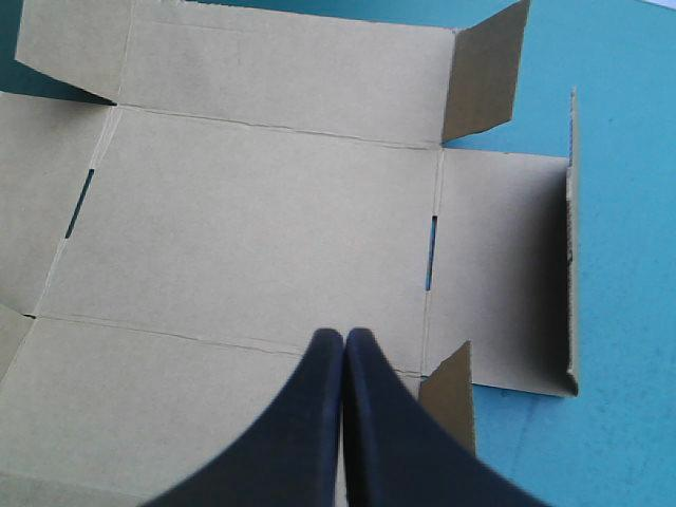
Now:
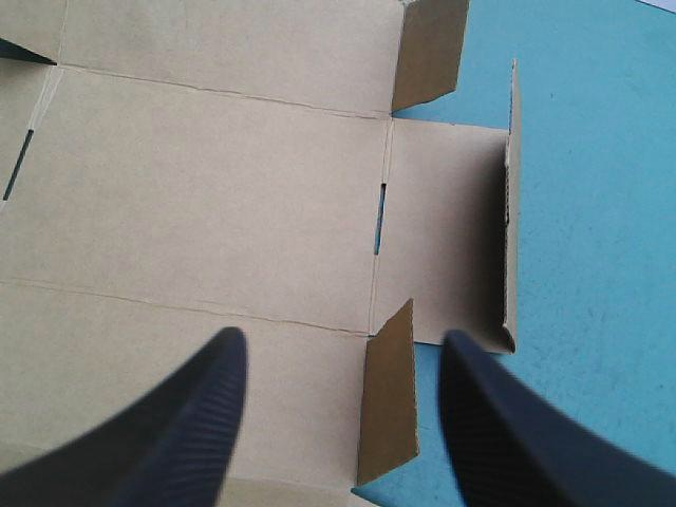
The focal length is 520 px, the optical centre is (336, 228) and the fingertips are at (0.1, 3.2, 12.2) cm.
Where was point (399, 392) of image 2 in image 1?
[457, 440]
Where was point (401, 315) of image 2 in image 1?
[458, 358]
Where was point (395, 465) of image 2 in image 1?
out of view
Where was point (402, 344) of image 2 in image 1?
[460, 389]
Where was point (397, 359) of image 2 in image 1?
[454, 404]
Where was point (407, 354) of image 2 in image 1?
[465, 400]
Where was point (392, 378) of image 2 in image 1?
[449, 424]
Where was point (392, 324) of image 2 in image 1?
[447, 367]
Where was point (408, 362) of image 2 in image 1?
[466, 409]
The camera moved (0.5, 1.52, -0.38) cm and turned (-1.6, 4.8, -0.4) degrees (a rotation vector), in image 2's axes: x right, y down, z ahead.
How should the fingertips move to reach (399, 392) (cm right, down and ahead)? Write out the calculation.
Same point in image 1: (457, 440)
Lens distortion: small
Without the rotation = (457, 440) rotated by (1.6, -4.8, 0.4) degrees = (409, 421)
Parallax in y = 421 - 392 = 29 px
Pixels from centre = 421 - 228 = 193 px
Depth = (focal length × move down - pixels from centre × move ahead) / parallax = (520 × 1.52 - 193 × (-0.38)) / 29 = (790.4 - (-73.34)) / 29 = 863.74 / 29 = 29.8 cm
Right of the camera = (x - centre x) × depth / focal length = (399 - 336) × 29.8 / 520 = 3.6 cm
Down from the camera = (y - centre y) × depth / focal length = (392 - 228) × 29.8 / 520 = 9.4 cm
From the fingertips = (right, down, depth) - fingertips = (3.6, 9.4, 29.8) - (0.1, 3.2, 12.2) = (3.5, 6.2, 17.6) cm
Between the fingers? no
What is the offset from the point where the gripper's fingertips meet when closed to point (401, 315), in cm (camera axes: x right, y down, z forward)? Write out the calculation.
Same point in image 1: (458, 358)
Lens distortion: small
Without the rotation = (458, 358) rotated by (1.6, -4.8, 0.4) degrees = (411, 341)
Parallax in y = 341 - 315 = 26 px
Pixels from centre = 341 - 228 = 113 px
Depth = (focal length × move down - pixels from centre × move ahead) / parallax = (520 × 1.52 - 113 × (-0.38)) / 26 = (790.4 - (-42.94)) / 26 = 833.34 / 26 = 32.1 cm
Right of the camera = (x - centre x) × depth / focal length = (401 - 336) × 32.1 / 520 = 4.0 cm
Down from the camera = (y - centre y) × depth / focal length = (315 - 228) × 32.1 / 520 = 5.4 cm
From the fingertips = (right, down, depth) - fingertips = (4.0, 5.4, 32.1) - (0.1, 3.2, 12.2) = (3.9, 2.2, 19.9) cm
Between the fingers? no
